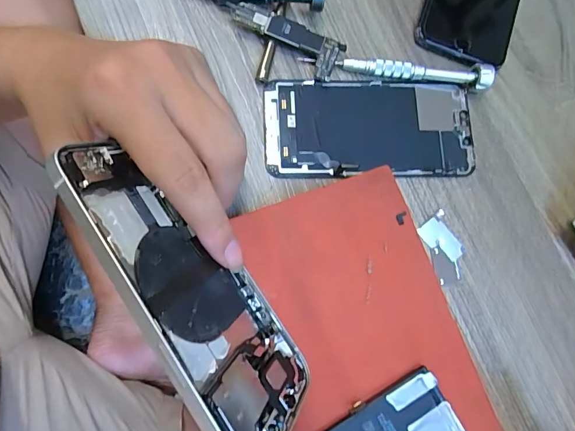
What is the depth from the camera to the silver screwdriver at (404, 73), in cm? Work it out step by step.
Edges: (333, 68), (495, 80)
Actual size parallel to the image plane ≈ 11.1 cm
Size in the image = sqrt((495 - 333)^2 + (80 - 68)^2) = 162 px
Focal length ≈ 390 px
Distance from the camera = focal length * actual size / size in the image = 390 * 11.1 / 162 = 26.7 cm
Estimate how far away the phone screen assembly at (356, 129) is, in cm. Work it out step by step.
Edges: (263, 129), (471, 129)
Actual size parallel to the image plane ≈ 14.1 cm
Size in the image = 471 - 263 = 208 px
Distance from the camera = focal length * actual size / size in the image = 390 * 14.1 / 208 = 26.4 cm
